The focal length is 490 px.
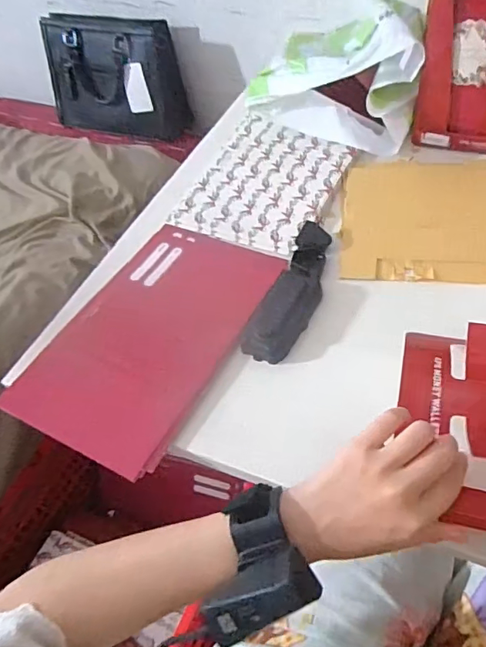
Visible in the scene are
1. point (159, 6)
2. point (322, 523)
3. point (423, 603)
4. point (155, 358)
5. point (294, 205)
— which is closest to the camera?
point (322, 523)

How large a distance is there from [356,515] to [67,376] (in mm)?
323

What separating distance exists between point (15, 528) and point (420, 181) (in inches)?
30.22

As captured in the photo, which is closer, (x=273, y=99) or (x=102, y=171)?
(x=273, y=99)

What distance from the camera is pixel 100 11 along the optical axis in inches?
39.72

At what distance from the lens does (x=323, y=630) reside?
1.463 ft

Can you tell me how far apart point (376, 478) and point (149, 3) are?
1001 mm

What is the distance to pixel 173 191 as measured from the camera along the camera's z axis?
67.0cm

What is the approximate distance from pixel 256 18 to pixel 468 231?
616 mm

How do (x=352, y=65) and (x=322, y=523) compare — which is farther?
(x=352, y=65)

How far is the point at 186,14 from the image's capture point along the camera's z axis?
964 mm

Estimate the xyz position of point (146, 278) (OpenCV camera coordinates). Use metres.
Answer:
(-0.105, -0.051, 0.581)

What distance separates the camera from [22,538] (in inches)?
31.10

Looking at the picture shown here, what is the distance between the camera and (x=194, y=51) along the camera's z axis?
0.995m

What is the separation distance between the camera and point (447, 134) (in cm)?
63.6

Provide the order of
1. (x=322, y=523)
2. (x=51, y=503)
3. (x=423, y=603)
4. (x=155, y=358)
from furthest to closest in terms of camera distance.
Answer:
(x=51, y=503), (x=155, y=358), (x=423, y=603), (x=322, y=523)

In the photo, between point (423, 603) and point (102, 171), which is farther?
point (102, 171)

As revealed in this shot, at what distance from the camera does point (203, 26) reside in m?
0.970

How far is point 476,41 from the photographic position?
21.31 inches

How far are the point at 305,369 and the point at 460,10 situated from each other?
17.38 inches

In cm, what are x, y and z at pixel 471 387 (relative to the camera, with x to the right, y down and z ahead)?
(19.1, 5.3, 38.7)

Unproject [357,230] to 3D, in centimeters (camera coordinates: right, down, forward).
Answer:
(14.1, -11.0, 57.7)

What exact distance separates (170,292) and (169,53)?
25.54 inches
